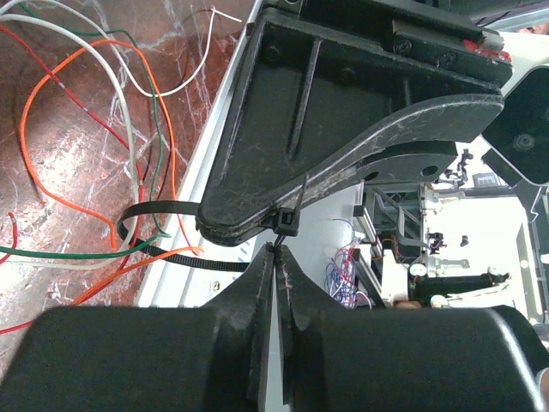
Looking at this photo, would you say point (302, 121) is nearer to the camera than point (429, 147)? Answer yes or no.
yes
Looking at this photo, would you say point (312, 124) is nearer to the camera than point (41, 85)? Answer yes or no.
yes
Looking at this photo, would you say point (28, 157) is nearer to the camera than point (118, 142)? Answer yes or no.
yes
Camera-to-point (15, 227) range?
17.7 cm
